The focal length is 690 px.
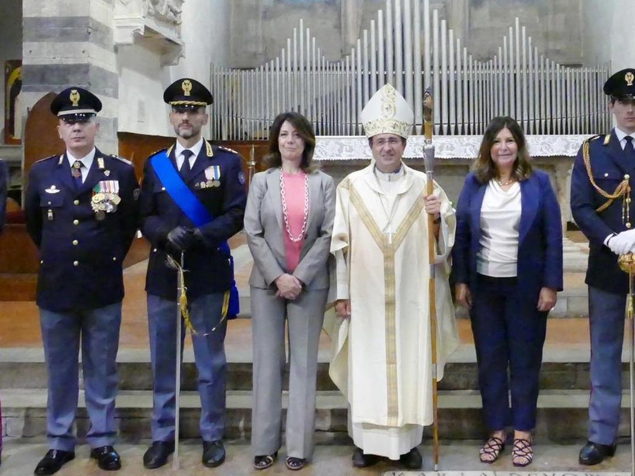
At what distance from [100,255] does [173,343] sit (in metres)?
0.53

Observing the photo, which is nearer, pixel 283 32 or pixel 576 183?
pixel 576 183

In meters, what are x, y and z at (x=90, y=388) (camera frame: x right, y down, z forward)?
(-1.06, 0.71, 3.25)

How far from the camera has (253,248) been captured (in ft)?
10.3

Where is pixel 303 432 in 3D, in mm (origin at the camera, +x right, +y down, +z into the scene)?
(-64, 897, 3177)

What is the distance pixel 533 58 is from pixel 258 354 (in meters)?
8.08

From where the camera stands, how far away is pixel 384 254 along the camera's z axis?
311 centimetres

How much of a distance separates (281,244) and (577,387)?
1.95m

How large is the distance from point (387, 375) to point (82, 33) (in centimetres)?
469

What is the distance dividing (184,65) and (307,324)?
6.39 meters

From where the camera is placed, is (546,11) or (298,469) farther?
(546,11)

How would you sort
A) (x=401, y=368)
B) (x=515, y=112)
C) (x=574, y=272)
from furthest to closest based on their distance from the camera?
(x=515, y=112), (x=574, y=272), (x=401, y=368)

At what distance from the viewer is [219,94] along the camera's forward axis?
9772mm

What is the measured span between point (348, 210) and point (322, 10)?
9.22 meters

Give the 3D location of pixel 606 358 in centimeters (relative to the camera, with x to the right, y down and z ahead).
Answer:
(132, 55, 314)

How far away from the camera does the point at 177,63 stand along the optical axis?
8.17 metres

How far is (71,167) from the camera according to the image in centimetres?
322

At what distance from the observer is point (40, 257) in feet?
10.4

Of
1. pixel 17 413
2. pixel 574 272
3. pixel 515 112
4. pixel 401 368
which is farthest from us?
pixel 515 112

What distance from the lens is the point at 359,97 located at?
943cm

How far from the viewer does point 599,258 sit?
10.4 ft

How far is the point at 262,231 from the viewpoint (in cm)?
321

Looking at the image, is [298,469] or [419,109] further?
[419,109]
